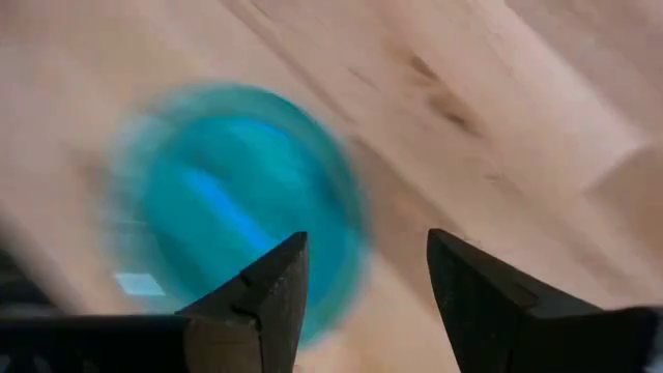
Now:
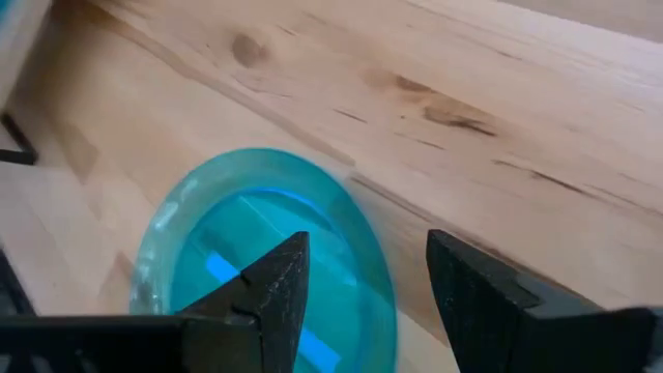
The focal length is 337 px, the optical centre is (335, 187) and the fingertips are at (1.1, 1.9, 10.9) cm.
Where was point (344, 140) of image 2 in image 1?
[352, 101]
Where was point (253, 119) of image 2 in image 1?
[259, 48]
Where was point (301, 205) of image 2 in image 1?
[299, 150]
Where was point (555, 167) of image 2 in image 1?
[513, 174]
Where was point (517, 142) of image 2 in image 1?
[493, 148]
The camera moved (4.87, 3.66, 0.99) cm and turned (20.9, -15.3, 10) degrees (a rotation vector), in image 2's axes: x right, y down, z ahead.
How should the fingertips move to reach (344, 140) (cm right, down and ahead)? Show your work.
In image 1: (352, 101)
Lens distortion: small
Without the rotation = (352, 101) rotated by (-20.9, 15.3, -10) degrees = (440, 215)
Shift in x = 440 - 344 = 96 px
Pixels from centre = 440 - 335 = 105 px
Depth = (focal length * move right - pixels from centre * move ahead) / shift = (337 * 4.87 - 105 * 0.99) / 96 = (1641.19 - 103.95) / 96 = 1537.24 / 96 = 16.0 cm
Right of the camera = (x - centre x) * depth / focal length = (344 - 335) * 16.0 / 337 = 0.4 cm
Down from the camera = (y - centre y) * depth / focal length = (140 - 187) * 16.0 / 337 = -2.2 cm
From the fingertips = (right, down, depth) - fingertips = (0.4, -2.2, 16.0) - (1.1, 1.9, 10.9) = (-0.7, -4.1, 5.1) cm
Between the fingers? no
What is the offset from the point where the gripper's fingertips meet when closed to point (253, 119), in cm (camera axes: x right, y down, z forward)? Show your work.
In image 1: (259, 48)
Lens distortion: small
Without the rotation = (259, 48) rotated by (-20.9, 15.3, -10) degrees = (342, 186)
Shift in x = 342 - 253 = 89 px
Pixels from centre = 342 - 335 = 7 px
Depth = (focal length * move right - pixels from centre * move ahead) / shift = (337 * 4.87 - 7 * 0.99) / 89 = (1641.19 - 6.93) / 89 = 1634.26 / 89 = 18.4 cm
Right of the camera = (x - centre x) * depth / focal length = (253 - 335) * 18.4 / 337 = -4.5 cm
Down from the camera = (y - centre y) * depth / focal length = (119 - 187) * 18.4 / 337 = -3.7 cm
From the fingertips = (right, down, depth) - fingertips = (-4.5, -3.7, 18.4) - (1.1, 1.9, 10.9) = (-5.6, -5.6, 7.5) cm
Between the fingers? no
